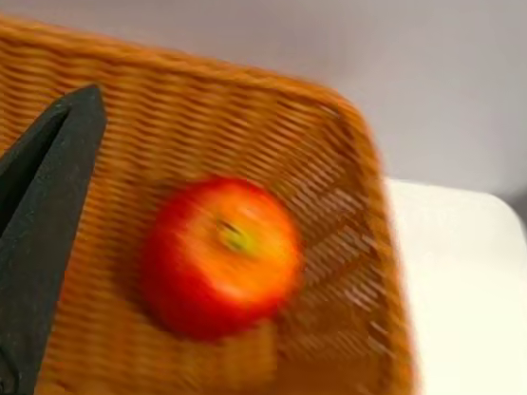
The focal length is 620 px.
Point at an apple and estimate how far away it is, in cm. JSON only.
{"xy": [220, 255], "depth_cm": 28.1}
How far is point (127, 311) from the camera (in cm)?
32.5
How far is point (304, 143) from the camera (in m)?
0.371
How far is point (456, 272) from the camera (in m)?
0.436
